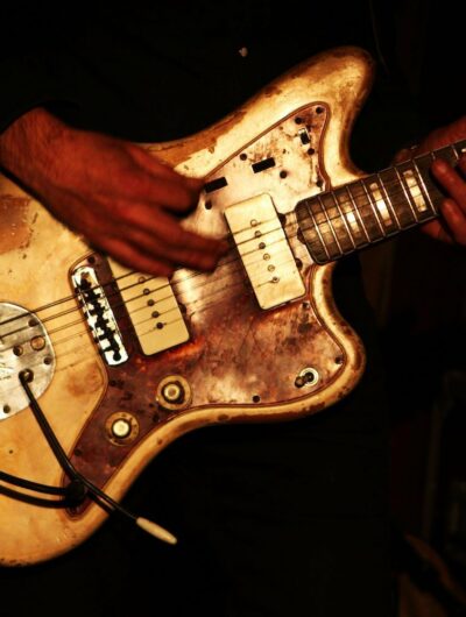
**Question:** What's the depth to the chrome hardware at (99, 316), in cm?
**Answer:** ~76.4 centimeters.

**Question:** Along its longest axis, how long is the chrome hardware at (99, 316), in cm?
**Answer:** ~8.5 centimeters.

